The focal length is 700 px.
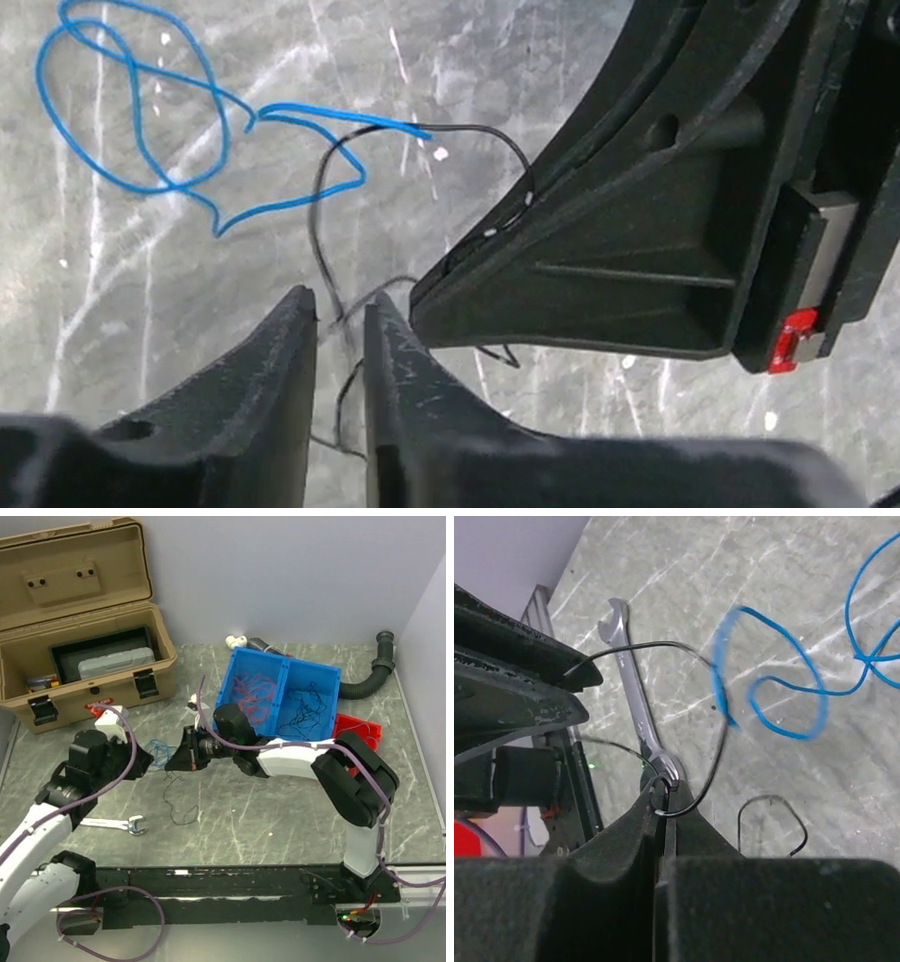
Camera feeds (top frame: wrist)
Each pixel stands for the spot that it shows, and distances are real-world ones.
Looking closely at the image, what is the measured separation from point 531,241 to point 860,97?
0.247 feet

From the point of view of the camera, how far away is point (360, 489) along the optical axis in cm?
28.7

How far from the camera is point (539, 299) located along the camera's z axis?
0.614 ft

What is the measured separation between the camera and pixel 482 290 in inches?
7.19

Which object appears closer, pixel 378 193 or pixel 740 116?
pixel 740 116

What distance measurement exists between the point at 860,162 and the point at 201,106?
0.22 meters

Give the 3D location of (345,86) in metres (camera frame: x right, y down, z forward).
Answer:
(-0.046, -0.073, 0.299)

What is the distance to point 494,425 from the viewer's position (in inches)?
3.11

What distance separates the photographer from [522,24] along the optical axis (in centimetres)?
35.2

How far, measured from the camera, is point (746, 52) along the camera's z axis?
0.472ft

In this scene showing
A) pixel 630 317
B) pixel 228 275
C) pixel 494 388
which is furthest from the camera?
pixel 494 388

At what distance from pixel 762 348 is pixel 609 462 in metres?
0.16

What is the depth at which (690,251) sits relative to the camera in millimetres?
184

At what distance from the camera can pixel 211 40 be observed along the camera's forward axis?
27.1cm

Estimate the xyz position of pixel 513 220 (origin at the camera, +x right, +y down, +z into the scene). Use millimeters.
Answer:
(15, -9, 180)

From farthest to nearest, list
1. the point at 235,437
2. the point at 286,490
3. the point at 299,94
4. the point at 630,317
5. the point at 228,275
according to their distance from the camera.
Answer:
the point at 299,94 > the point at 228,275 > the point at 630,317 > the point at 286,490 > the point at 235,437

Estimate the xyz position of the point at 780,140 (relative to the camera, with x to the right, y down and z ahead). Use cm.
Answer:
(6.9, -2.4, 15.6)

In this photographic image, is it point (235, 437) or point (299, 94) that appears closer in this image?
point (235, 437)

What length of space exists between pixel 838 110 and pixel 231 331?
0.683 feet

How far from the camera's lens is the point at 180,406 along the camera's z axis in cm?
8.2

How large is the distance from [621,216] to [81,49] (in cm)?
20.3

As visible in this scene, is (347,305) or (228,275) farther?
(347,305)

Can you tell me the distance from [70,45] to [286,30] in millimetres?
86
